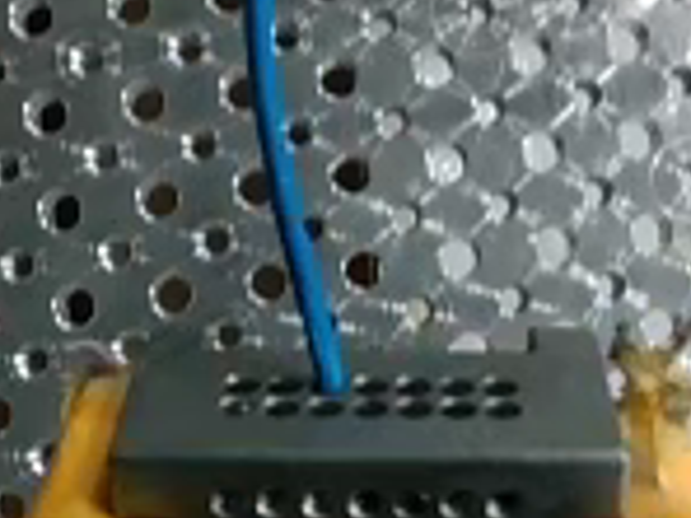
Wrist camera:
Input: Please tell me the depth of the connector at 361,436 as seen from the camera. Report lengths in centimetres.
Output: roughly 12.1 centimetres
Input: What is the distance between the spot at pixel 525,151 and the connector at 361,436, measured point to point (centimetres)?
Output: roughly 19.2 centimetres
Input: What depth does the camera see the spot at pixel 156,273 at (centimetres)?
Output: roughly 30.6 centimetres
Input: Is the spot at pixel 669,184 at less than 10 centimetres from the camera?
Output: no
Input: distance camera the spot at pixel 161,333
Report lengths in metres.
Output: roughly 0.306 metres
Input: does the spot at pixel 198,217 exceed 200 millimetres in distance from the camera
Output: yes
